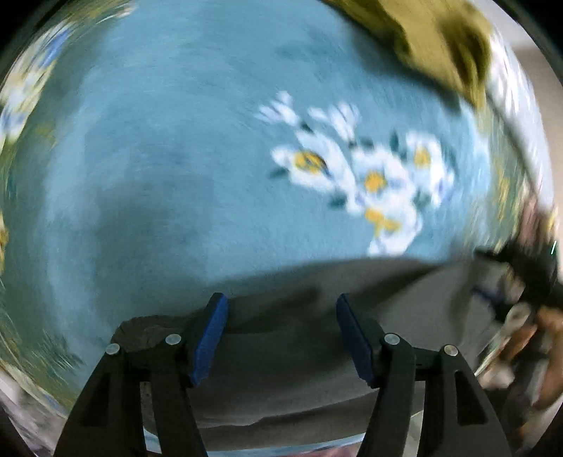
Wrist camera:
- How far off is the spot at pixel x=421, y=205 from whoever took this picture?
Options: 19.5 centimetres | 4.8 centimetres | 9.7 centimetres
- 19.5 centimetres
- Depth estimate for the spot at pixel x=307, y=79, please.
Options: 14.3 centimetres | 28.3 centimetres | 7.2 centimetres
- 14.3 centimetres
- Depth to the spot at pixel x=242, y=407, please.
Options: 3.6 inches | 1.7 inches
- 3.6 inches
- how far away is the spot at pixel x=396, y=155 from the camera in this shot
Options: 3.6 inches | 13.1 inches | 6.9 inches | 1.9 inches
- 6.9 inches
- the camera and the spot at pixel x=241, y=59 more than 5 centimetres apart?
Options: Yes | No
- Yes
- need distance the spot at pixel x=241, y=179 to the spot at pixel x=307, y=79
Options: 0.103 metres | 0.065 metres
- 0.103 metres
